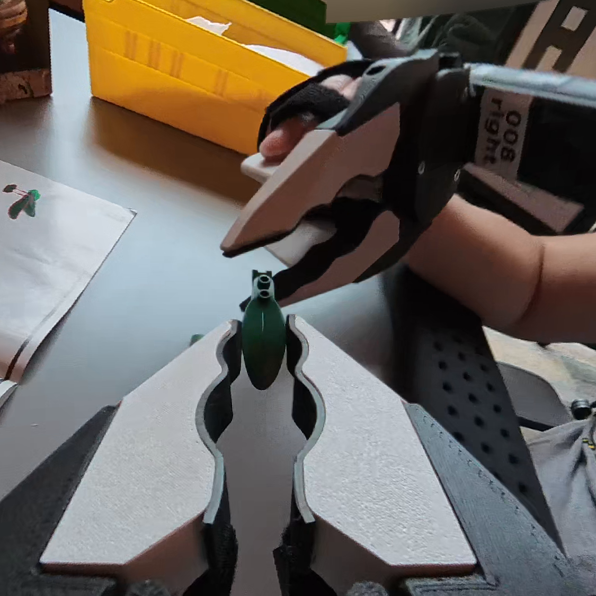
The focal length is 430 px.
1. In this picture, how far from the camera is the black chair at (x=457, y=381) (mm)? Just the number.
331
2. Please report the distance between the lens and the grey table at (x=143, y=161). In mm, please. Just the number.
435
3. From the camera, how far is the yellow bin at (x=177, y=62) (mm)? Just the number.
464
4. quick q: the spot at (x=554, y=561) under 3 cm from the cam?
No
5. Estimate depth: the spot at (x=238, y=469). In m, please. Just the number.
0.227
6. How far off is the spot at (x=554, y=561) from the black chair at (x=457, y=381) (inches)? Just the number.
11.1
